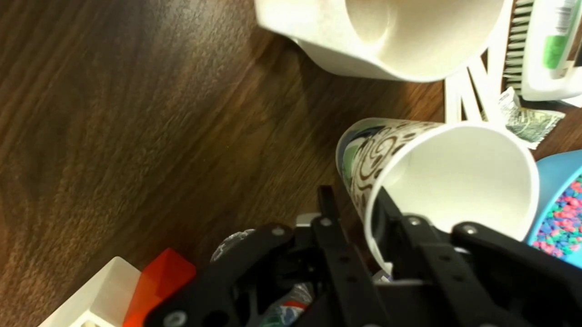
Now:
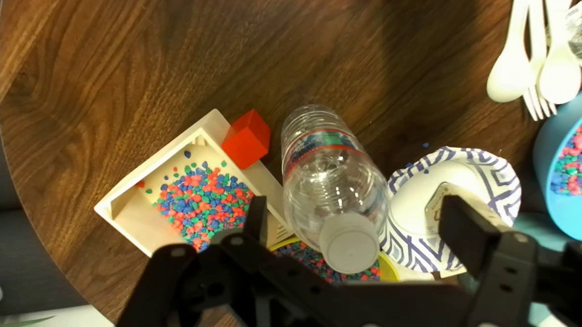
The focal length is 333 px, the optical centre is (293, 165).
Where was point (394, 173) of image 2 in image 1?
hidden
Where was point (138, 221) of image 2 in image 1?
out of view
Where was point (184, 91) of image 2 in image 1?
[69, 242]
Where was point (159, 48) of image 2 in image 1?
[25, 195]
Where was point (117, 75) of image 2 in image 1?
out of view
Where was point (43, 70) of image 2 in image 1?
out of view
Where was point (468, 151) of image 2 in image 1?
hidden
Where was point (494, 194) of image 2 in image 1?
hidden
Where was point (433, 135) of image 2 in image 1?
hidden
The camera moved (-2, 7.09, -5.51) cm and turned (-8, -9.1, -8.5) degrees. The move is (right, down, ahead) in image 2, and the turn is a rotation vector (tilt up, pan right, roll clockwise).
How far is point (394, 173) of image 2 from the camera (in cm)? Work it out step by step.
Match in image 1: hidden, so can't triangulate
Depth by eye ~ 32.9 cm
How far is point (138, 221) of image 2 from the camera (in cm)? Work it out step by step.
Match in image 1: out of view, so can't triangulate
Depth by eye ~ 33.9 cm
